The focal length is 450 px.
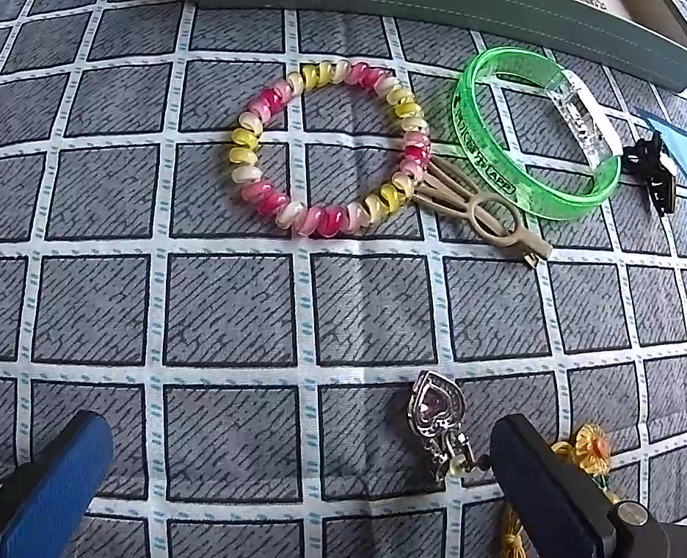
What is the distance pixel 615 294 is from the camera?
15.7cm

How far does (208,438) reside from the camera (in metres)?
0.12

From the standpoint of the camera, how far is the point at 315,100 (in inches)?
6.13

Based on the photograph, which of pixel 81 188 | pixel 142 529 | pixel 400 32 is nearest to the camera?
pixel 142 529

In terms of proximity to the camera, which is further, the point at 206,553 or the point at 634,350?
the point at 634,350

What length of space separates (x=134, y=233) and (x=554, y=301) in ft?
0.47

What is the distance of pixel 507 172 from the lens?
14.7 centimetres

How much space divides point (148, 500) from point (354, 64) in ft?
0.55

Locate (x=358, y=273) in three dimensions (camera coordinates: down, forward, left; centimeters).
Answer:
(-0.2, 13.9, -0.5)

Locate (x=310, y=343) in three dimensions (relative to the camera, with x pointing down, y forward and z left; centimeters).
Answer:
(1.8, 12.9, 0.9)

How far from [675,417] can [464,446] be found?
0.352 feet

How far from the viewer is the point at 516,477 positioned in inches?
3.72

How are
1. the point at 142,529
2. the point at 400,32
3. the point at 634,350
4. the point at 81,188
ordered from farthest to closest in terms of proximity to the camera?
1. the point at 400,32
2. the point at 634,350
3. the point at 81,188
4. the point at 142,529

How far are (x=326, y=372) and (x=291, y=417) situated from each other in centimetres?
1.6

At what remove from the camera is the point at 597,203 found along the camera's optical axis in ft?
0.49

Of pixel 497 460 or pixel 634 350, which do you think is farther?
pixel 634 350

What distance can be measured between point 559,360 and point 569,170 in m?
0.08

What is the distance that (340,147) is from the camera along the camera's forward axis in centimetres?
15.0

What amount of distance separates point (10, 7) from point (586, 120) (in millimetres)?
277

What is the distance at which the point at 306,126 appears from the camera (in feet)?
0.49

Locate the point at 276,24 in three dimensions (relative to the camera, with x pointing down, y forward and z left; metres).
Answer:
(-0.106, 0.166, 0.026)

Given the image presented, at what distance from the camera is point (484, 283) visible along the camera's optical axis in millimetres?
146

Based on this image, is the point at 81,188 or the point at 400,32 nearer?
the point at 81,188
